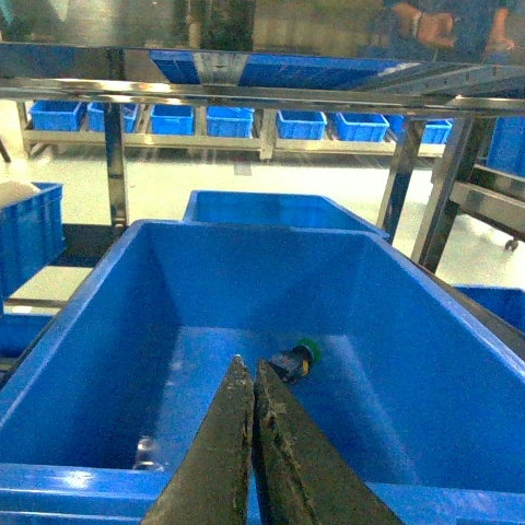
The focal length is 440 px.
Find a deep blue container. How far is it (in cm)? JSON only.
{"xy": [210, 207], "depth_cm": 104.8}
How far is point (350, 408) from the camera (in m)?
0.520
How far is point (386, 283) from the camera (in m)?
0.537
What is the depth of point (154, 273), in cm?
64.6
